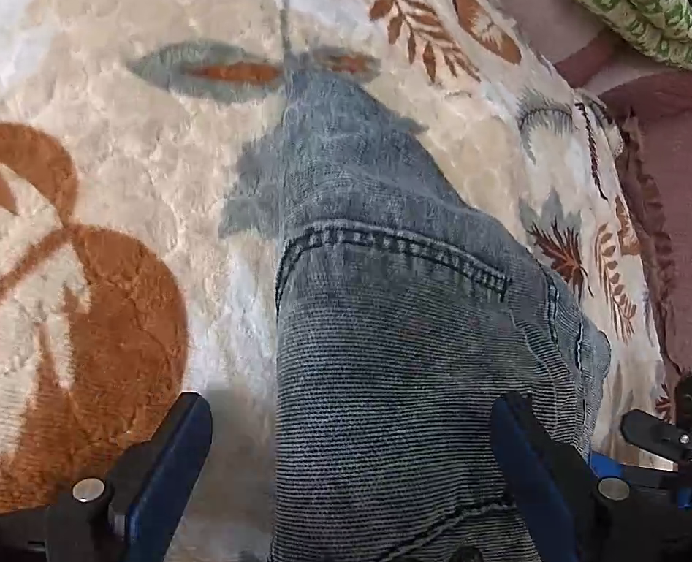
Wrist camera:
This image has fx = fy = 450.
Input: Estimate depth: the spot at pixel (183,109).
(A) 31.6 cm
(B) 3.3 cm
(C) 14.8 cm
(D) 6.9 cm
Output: (C)
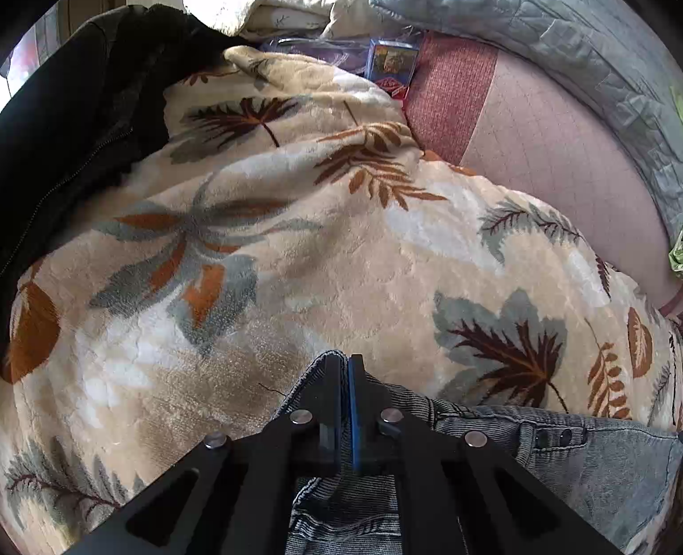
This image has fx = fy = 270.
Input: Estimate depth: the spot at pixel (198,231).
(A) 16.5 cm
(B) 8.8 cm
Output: (A)
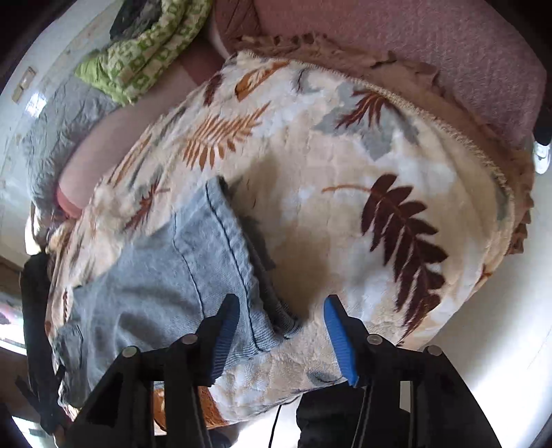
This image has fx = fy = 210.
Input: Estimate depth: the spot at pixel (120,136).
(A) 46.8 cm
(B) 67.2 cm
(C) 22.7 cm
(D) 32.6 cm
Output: (A)
